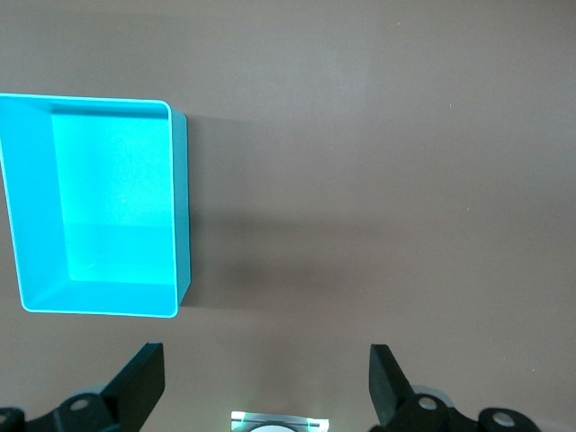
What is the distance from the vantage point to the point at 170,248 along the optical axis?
618mm

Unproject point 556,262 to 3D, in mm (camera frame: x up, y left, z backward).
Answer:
(-76, -477, -621)

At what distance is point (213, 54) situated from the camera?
543 mm

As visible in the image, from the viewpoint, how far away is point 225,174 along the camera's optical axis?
0.59 metres

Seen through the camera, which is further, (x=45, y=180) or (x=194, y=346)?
(x=194, y=346)

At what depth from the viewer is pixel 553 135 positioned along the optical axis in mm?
569

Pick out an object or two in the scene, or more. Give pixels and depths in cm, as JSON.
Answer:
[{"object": "teal bin", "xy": [181, 207], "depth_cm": 54.9}]

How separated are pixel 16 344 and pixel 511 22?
103.1cm

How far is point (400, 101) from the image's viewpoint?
0.56m

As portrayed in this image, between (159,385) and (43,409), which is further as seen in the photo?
(43,409)

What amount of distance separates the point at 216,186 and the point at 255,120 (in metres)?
0.13

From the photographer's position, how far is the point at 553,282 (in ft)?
2.07

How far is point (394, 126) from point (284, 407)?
0.57 metres

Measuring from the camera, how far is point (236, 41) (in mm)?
538

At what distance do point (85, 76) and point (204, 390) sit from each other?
0.60m

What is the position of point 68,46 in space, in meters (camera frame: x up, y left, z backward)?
(0.272, 0.348, -0.541)

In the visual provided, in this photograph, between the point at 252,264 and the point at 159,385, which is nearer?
the point at 159,385

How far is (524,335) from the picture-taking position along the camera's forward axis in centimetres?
65.6
